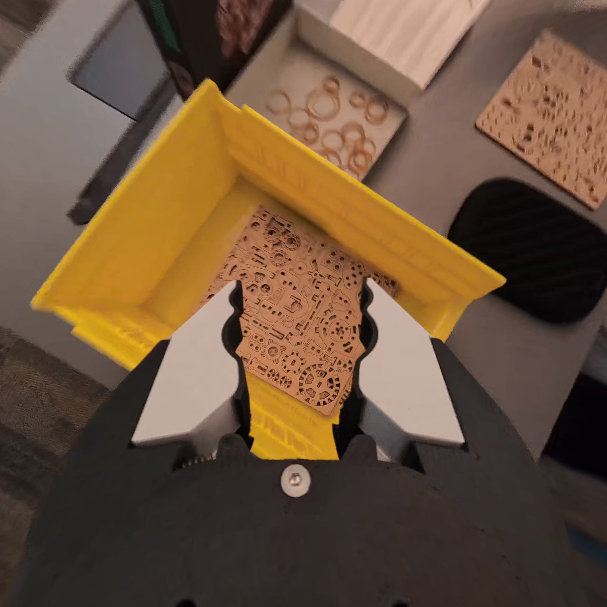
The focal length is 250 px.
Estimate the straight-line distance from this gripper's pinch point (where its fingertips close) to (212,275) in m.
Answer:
0.17

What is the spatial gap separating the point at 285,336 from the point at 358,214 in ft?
0.46

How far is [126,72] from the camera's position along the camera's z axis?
0.992 feet

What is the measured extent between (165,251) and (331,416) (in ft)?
0.81

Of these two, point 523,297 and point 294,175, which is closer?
point 294,175

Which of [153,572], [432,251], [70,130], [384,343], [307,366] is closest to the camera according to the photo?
[153,572]

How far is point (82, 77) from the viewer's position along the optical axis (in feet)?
0.98

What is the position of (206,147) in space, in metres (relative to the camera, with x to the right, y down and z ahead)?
(-0.088, -0.141, 0.231)

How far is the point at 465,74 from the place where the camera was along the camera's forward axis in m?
0.32

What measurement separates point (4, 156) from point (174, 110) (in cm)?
19.7

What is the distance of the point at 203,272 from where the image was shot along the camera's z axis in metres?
0.28

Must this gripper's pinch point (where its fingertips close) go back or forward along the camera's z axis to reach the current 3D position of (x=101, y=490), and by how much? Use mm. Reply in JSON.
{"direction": "back", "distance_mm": 100}

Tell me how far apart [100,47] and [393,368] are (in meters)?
0.48

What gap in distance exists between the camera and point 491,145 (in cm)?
31.5

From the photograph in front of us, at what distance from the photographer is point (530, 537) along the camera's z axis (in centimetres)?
4.6

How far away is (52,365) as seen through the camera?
3.148ft

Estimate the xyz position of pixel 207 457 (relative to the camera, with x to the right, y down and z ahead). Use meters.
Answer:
(-0.026, 0.041, 0.068)

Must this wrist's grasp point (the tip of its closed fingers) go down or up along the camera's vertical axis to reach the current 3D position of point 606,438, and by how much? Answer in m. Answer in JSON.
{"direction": "down", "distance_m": 0.249}

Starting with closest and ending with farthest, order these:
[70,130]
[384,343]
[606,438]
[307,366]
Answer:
[384,343]
[307,366]
[70,130]
[606,438]

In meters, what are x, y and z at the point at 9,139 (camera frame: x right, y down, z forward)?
(-0.334, -0.187, 0.290)

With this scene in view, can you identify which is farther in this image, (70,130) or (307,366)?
(70,130)

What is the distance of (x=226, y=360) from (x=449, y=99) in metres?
0.42

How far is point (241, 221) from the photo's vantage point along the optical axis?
29.0cm

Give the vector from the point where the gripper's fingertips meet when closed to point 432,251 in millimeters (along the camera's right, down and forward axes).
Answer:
(107, -29, 57)

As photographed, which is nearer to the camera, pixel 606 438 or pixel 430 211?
pixel 430 211

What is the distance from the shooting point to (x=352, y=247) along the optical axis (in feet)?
0.92

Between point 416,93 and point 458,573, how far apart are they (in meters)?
0.39
